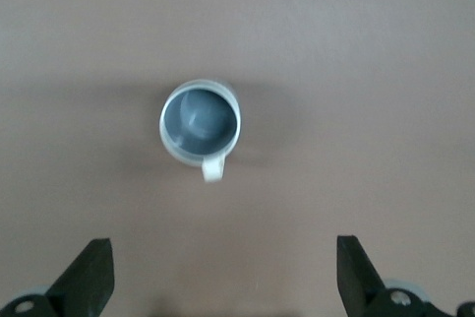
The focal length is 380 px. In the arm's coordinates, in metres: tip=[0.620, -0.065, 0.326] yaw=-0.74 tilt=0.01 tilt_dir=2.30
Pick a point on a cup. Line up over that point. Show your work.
Cup: pixel (201, 117)
Spot straight below the gripper: (242, 122)
Gap right in the image ≈ -0.051 m
Gap up in the image ≈ 0.009 m
Image right, in the arm's axes = (cos(yaw), sin(yaw)) = (cos(-0.74), sin(-0.74)) = (0.738, -0.674)
Image up, in the arm's axes = (-sin(yaw), cos(yaw)) = (0.674, 0.738)
Move = gap right × image right + gap up × image up = -0.051 × (0.738, -0.674) + 0.009 × (0.674, 0.738) = (-0.032, 0.041) m
New position = tip + move = (0.620, -0.065) + (-0.032, 0.041) = (0.588, -0.024) m
Length of the move = √((-0.032)² + 0.041²) = 0.052 m
Lined up already (within 0.02 m)? 0.052 ≥ 0.02, so no
